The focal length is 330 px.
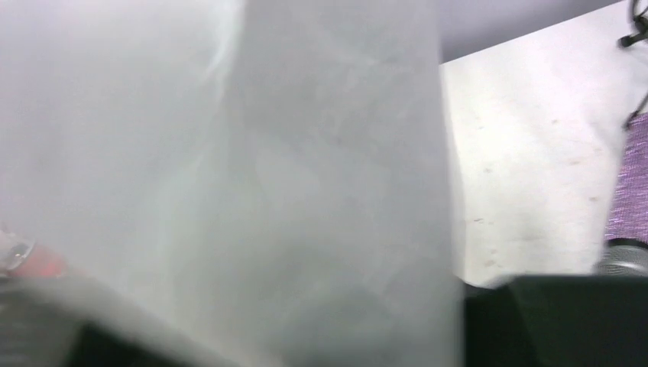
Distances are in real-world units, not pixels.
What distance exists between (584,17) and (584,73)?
145 millimetres

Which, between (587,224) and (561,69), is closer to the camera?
(587,224)

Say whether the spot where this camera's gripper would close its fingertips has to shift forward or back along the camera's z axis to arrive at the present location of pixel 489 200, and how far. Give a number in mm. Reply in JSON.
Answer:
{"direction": "forward", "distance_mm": 304}

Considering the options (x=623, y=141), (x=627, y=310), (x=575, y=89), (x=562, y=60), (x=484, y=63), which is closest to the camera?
(x=627, y=310)

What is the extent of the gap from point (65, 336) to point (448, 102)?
64.0 cm

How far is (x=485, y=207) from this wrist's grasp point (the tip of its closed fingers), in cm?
37.8

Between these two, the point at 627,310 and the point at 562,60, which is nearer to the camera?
the point at 627,310

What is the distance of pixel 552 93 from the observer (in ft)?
1.667

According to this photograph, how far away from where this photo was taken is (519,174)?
45.7cm

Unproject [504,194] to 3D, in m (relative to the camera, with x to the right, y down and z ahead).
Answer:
(0.250, 0.016, 0.450)

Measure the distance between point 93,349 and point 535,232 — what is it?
0.472 m

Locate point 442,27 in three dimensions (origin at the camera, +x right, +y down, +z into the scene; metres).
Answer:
(0.234, -0.302, 0.639)

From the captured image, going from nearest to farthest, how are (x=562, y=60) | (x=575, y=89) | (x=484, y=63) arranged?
(x=575, y=89) < (x=562, y=60) < (x=484, y=63)

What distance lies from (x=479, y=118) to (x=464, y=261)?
0.254m

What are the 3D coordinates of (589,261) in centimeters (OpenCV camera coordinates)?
(29.5, 8.6, 36.1)

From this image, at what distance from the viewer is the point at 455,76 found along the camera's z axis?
2.062 feet

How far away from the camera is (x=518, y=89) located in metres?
0.542

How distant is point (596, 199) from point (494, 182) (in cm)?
11.5

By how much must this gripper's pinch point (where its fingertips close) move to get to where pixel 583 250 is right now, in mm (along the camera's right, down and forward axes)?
(299, 58, 221)

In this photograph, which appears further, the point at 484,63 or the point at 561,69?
the point at 484,63

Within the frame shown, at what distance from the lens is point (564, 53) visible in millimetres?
542

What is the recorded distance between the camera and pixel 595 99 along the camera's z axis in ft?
1.546

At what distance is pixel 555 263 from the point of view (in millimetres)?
375

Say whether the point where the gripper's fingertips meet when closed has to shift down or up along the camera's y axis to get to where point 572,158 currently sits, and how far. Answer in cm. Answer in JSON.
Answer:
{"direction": "up", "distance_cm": 5.1}

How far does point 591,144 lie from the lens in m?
0.435

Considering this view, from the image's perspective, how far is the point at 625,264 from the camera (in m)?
0.306

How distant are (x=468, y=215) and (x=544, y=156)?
13.5cm
